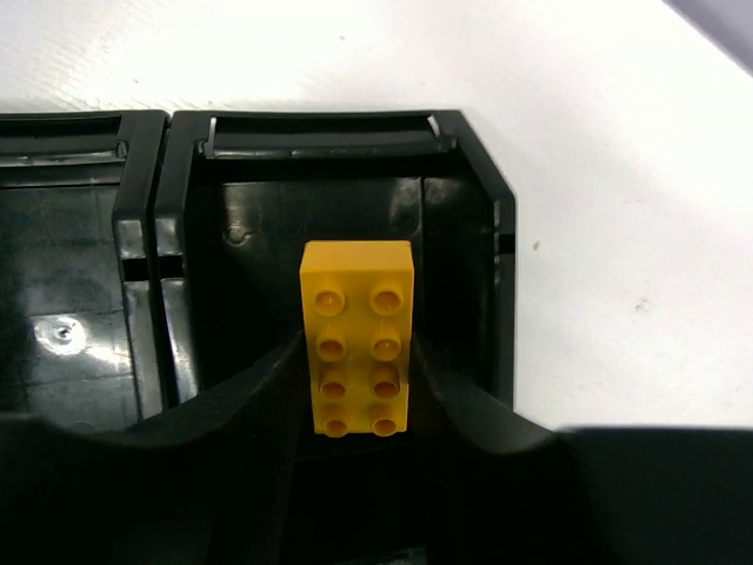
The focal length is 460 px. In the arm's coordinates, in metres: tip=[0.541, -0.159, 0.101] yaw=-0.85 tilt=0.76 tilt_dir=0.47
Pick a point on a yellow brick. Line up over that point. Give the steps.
Yellow brick: at (357, 283)
Going straight down, the gripper lands at: (356, 340)
Gap right in the image ≈ -0.004 m
Gap up in the image ≈ 0.022 m
Image right, in the arm's axes = (cos(yaw), sin(yaw)) = (cos(-0.85), sin(-0.85)) = (0.660, -0.751)
Image up, in the arm's axes = (-sin(yaw), cos(yaw)) = (0.751, 0.660)
Move = gap right · image right + gap up · image up = -0.004 · (0.660, -0.751) + 0.022 · (0.751, 0.660) = (0.014, 0.018) m
Target = tip + move = (0.541, -0.159) + (0.014, 0.018) = (0.555, -0.141) m
Distance to move = √(0.014² + 0.018²) = 0.023 m
Lined up already (within 0.02 m)? 0.023 ≥ 0.02, so no
